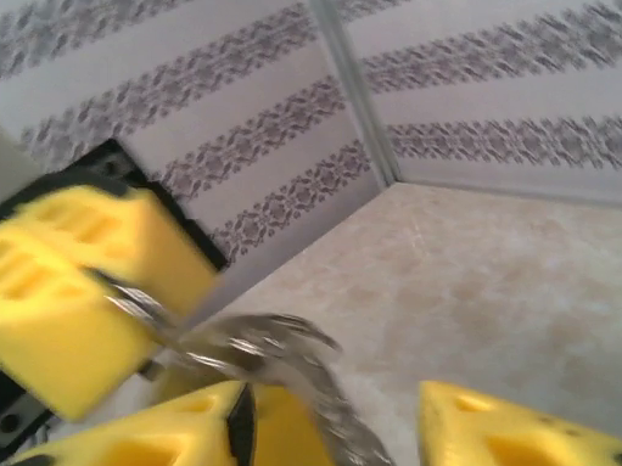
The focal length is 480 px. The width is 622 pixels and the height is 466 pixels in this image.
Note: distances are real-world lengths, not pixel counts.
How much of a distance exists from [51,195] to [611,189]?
65.4cm

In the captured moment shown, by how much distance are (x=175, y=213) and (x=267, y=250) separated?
68.4 centimetres

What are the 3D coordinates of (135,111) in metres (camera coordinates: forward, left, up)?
(0.728, 0.264, 0.184)

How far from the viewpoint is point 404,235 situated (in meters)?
0.741

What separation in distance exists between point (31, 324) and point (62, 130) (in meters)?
0.671

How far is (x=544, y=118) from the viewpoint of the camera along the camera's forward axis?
0.625 metres

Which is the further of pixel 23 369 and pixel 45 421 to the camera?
pixel 45 421

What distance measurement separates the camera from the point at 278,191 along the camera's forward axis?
86.9cm

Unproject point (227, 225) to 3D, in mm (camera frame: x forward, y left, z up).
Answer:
(830, 143, 13)

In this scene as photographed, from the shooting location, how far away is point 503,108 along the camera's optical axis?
671 mm

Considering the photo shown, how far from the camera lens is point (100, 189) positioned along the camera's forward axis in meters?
0.135

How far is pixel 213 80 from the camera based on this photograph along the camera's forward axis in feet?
2.554

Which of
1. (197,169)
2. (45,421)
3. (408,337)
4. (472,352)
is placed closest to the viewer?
(45,421)

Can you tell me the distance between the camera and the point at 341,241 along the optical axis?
817 millimetres

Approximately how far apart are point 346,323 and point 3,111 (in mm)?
533

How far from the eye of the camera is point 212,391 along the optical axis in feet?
0.281

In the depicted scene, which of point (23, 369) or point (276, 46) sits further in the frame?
point (276, 46)

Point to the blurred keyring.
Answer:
(296, 352)
